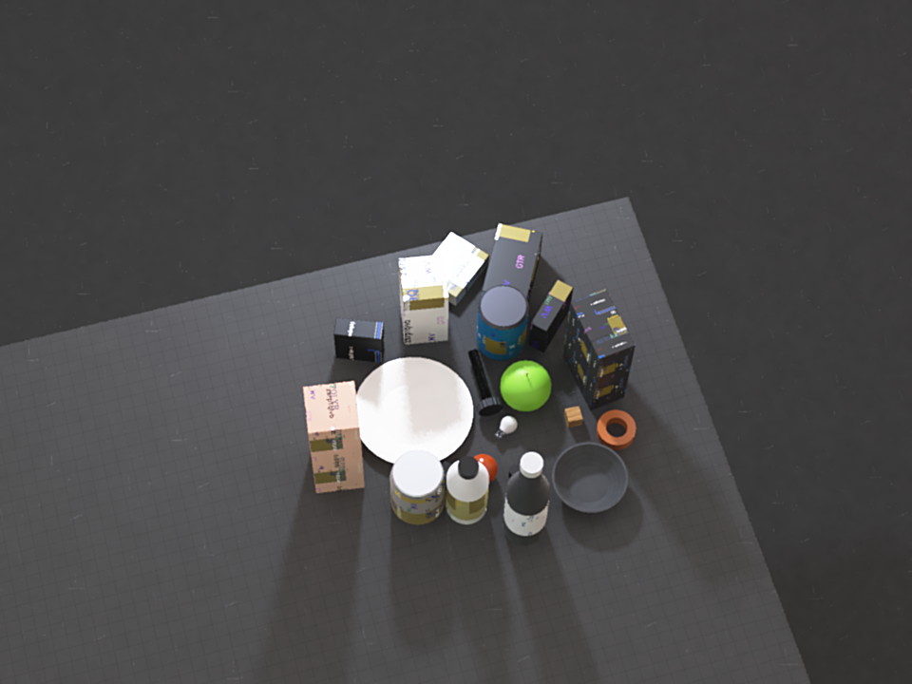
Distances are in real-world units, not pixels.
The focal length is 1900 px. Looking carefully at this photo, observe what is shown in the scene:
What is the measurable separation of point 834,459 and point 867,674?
0.429 metres

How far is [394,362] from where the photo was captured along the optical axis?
282.4 centimetres

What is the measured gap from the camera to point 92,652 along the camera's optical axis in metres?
2.633

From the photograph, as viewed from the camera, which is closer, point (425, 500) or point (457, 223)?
point (425, 500)

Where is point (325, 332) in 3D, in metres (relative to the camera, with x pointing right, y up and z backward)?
(-0.197, 0.014, -2.862)

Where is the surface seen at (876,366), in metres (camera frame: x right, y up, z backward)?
(0.834, -0.048, -3.769)

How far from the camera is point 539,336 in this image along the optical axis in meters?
2.815

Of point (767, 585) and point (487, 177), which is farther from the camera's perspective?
point (487, 177)

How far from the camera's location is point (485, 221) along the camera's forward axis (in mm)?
3907

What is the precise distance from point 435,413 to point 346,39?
1.528m

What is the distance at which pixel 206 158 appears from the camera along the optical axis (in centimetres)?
396.8

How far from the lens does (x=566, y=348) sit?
2810 mm

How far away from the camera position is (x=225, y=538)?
2712 millimetres

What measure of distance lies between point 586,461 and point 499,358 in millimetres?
207

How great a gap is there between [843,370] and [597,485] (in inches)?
46.03

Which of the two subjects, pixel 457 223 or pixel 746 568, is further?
pixel 457 223

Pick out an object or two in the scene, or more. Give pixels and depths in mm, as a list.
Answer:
- jar (417, 486): 2637 mm
- can (502, 322): 2750 mm

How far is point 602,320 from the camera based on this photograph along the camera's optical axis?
2682 mm
